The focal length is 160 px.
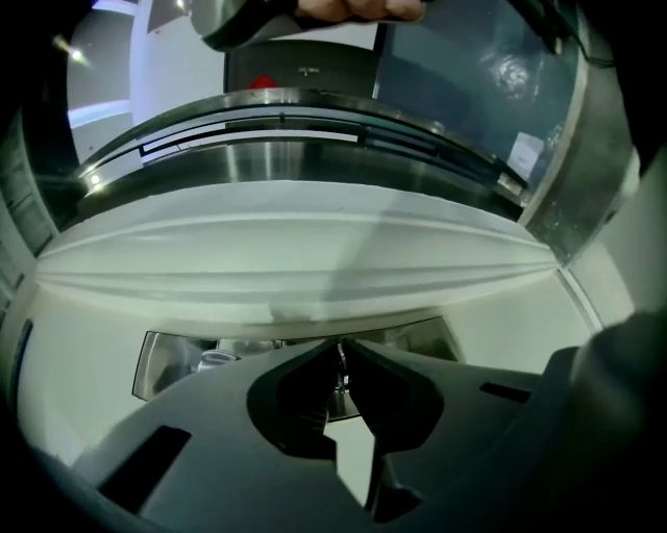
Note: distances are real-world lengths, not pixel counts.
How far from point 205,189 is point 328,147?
0.28m

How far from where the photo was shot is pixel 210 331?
10.8 cm

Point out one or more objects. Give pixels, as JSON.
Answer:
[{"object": "key", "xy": [340, 380]}, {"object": "steel lock plate", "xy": [172, 359]}]

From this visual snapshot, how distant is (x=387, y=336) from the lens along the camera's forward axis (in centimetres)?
12.4

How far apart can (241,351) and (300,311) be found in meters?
0.06

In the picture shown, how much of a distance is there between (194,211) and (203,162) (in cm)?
14.1

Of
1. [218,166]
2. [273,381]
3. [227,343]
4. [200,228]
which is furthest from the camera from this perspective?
[218,166]

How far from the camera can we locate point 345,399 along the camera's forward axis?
0.09 m

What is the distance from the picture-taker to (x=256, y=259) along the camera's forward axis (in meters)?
0.13

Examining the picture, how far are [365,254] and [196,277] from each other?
0.16 meters

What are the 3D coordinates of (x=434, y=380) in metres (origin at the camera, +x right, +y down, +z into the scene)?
(0.039, 0.047, 0.049)

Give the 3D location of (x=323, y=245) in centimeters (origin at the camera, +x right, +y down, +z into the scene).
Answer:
(-1.2, -1.8, 14.9)

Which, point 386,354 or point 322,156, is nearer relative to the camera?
point 386,354

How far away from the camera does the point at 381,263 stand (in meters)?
0.15

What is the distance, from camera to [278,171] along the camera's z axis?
294 mm

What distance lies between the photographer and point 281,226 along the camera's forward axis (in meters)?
0.15

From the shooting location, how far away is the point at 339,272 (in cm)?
13.8

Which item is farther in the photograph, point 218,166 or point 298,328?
point 218,166
